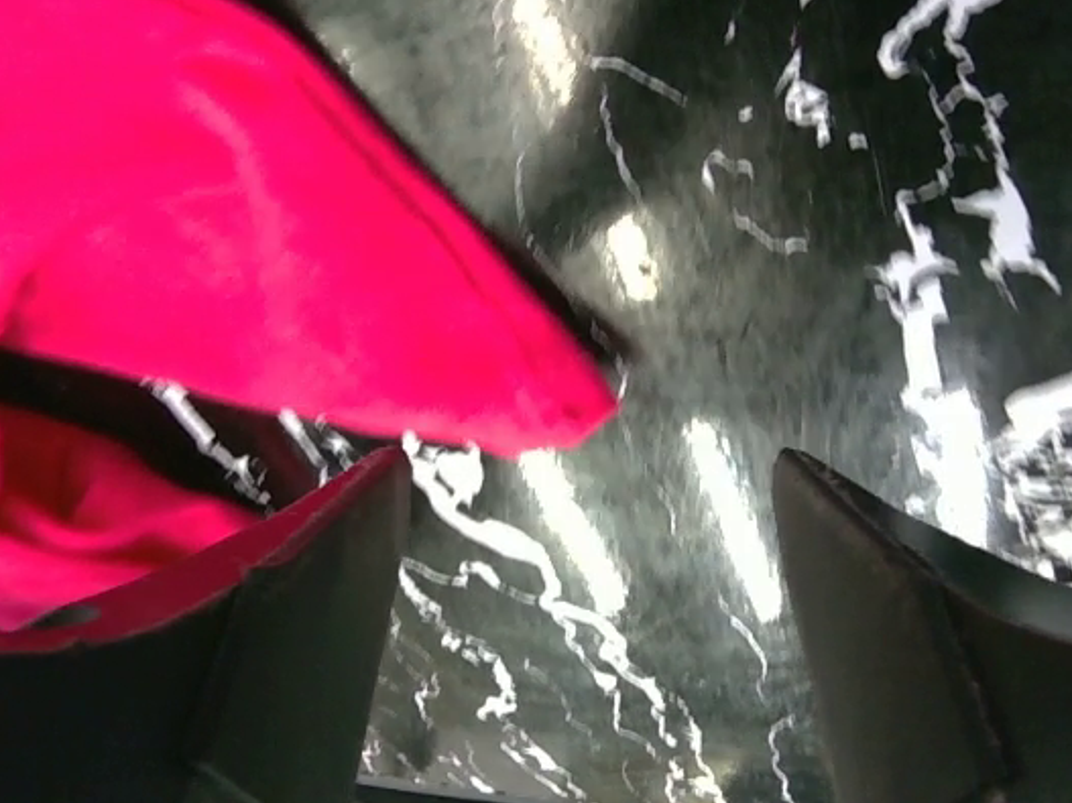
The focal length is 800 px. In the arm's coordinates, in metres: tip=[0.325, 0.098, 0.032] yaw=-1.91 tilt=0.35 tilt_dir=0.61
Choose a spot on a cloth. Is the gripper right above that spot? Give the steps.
Cloth: at (171, 204)
Going straight down, the gripper lands at: (614, 407)
Gap right in the image ≈ -0.091 m
Gap up in the image ≈ 0.036 m
Image right, in the arm's axes = (cos(yaw), sin(yaw)) = (cos(-1.91), sin(-1.91)) = (-0.333, -0.943)
Image up, in the arm's axes = (-sin(yaw), cos(yaw)) = (0.943, -0.333)
Move = gap right · image right + gap up · image up = -0.091 · (-0.333, -0.943) + 0.036 · (0.943, -0.333) = (0.064, 0.074) m
Target = tip + move = (0.325, 0.098) + (0.064, 0.074) = (0.389, 0.172) m
Length of the move = √(0.064² + 0.074²) = 0.098 m
Lined up (within 0.02 m)? 0.098 ≥ 0.02, so no
